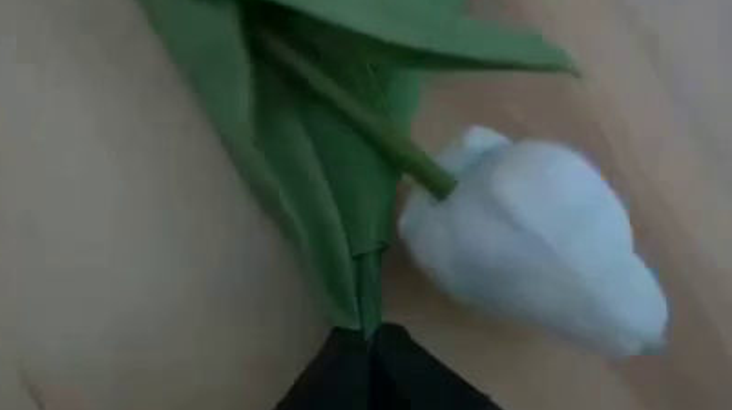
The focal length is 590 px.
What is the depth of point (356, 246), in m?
0.112
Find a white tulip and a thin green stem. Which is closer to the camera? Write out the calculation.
White tulip: pixel (537, 243), depth: about 9.2 cm
Thin green stem: pixel (366, 292), depth: about 11.4 cm
Depths: 9.2 < 11.4
Closer: white tulip
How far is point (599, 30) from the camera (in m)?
0.132
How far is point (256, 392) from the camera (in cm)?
11.3
